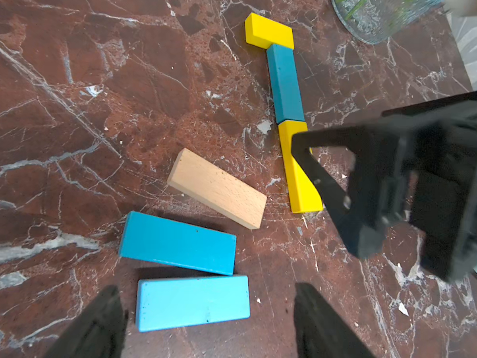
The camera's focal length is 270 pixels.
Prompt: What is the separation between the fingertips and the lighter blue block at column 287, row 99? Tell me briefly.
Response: About 24.2 centimeters straight-line.

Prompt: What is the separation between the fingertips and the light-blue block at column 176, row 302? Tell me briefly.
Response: About 11.1 centimeters straight-line.

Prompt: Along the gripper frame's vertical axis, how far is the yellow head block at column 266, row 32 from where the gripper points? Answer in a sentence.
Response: You'd move 5.8 centimeters up.

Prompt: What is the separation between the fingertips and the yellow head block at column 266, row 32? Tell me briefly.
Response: About 28.9 centimeters straight-line.

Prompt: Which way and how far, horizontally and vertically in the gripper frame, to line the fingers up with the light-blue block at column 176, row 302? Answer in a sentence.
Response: It's 2.2 centimeters left and 9.1 centimeters down.

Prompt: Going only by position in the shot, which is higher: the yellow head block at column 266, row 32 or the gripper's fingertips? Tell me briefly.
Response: In the shot, the yellow head block at column 266, row 32 appears higher than the gripper's fingertips.

